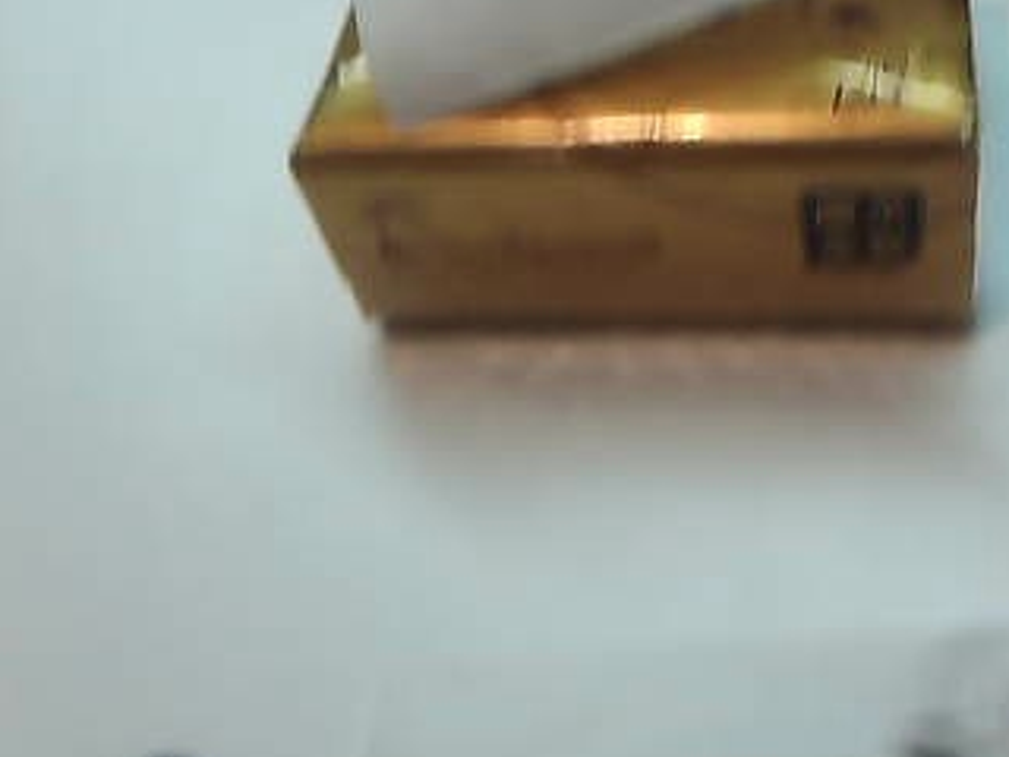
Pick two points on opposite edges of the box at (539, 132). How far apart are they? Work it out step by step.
Physical size ≈ 12.8 cm
Edges: (304, 132), (975, 132)
Size in the image = 975 - 304 = 671 px
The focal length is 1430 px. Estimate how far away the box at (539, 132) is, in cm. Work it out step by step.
Depth = focal length · physical size / size in the image = 1430 · 12.8 / 671 = 27.3 cm
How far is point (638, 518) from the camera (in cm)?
28.3
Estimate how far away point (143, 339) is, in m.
0.327
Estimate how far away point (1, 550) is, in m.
0.294
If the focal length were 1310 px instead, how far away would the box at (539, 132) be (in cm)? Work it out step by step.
Depth = focal length · physical size / size in the image = 1310 · 12.8 / 671 = 25.0 cm
